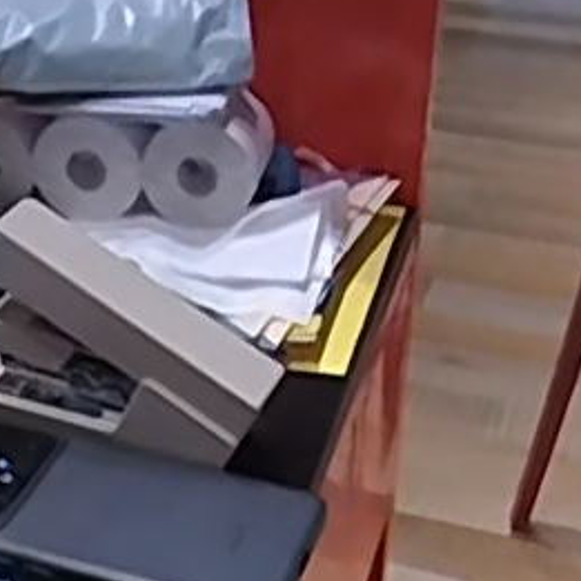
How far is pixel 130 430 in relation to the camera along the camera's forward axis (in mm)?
533

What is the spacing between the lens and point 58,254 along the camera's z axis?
0.52 m

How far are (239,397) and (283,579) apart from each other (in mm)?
76

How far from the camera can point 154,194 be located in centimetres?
66.2

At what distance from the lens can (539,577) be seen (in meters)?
1.51

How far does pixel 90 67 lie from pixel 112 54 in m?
0.01

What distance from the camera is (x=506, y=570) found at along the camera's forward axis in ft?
4.95

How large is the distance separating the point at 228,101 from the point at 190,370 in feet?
0.61

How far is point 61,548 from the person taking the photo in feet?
1.58

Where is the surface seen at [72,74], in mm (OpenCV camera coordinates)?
(-103, -102, 624)

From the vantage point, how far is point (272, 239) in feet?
2.11

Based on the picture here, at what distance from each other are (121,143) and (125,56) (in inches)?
1.68

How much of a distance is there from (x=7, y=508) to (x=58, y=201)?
218 millimetres

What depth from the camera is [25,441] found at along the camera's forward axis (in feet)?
1.74

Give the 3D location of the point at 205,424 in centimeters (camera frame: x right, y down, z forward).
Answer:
(-3.4, 5.3, 52.0)

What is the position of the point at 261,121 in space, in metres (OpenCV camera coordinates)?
(-0.015, -0.085, 0.676)

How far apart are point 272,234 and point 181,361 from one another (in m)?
0.15

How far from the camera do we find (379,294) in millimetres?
675
